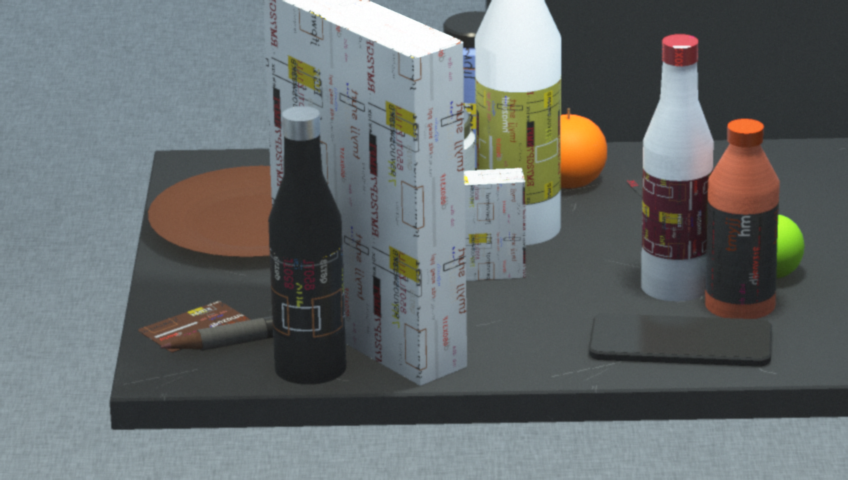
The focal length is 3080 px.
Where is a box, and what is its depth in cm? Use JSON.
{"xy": [495, 224], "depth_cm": 269.6}
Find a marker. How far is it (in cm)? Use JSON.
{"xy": [225, 335], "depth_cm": 260.3}
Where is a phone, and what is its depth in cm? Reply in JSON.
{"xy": [681, 339], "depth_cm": 259.4}
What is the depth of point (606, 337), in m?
2.599
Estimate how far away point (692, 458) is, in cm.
401.9
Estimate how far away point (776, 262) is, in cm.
264.3
